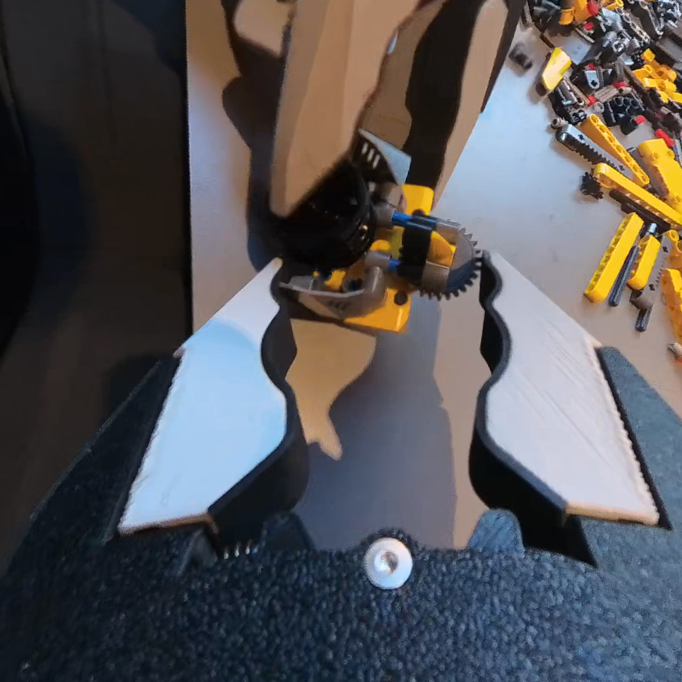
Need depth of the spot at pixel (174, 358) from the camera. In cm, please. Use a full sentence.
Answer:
The camera is separated from the spot at pixel (174, 358) by 9.5 centimeters.
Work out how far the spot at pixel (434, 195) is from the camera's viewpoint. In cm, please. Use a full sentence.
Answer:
In camera coordinates, the spot at pixel (434, 195) has a depth of 15.5 centimeters.
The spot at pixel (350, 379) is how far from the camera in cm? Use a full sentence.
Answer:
In this image, the depth of the spot at pixel (350, 379) is roughly 16.0 centimeters.
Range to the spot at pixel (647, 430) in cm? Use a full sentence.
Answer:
The distance between the camera and the spot at pixel (647, 430) comes out to 7.0 centimeters.
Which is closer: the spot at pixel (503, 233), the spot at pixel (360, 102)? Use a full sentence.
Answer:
Of the spot at pixel (503, 233) and the spot at pixel (360, 102), the camera is closer to the spot at pixel (360, 102).
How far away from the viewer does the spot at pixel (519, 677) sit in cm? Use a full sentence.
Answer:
From where the picture was taken, the spot at pixel (519, 677) is about 4.5 centimeters away.
